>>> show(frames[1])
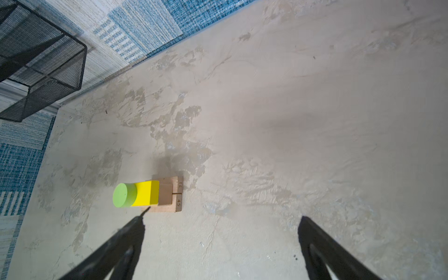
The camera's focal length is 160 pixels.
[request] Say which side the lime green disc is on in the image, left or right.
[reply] left
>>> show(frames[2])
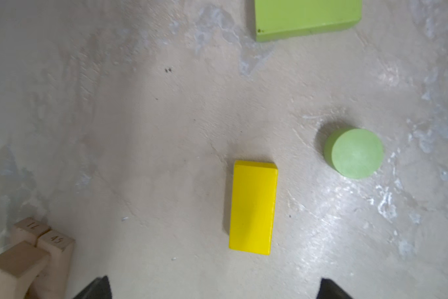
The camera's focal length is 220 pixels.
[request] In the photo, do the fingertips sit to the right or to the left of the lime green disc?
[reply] left
